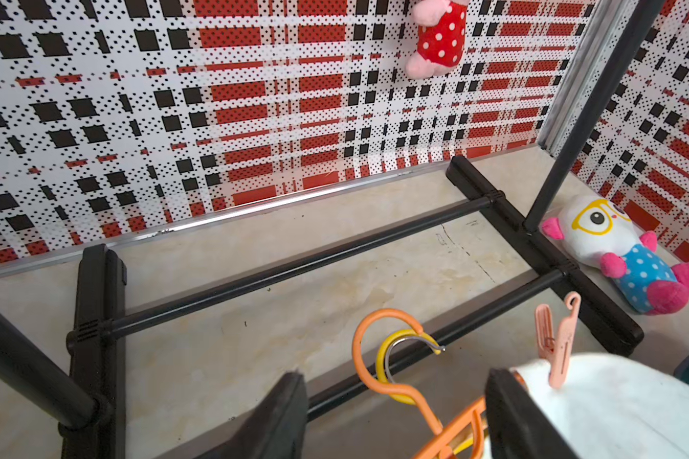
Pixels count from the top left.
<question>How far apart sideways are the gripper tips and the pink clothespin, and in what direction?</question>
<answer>From here, 12cm right.</answer>
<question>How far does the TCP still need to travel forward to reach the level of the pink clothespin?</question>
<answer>Looks like 12cm.</answer>
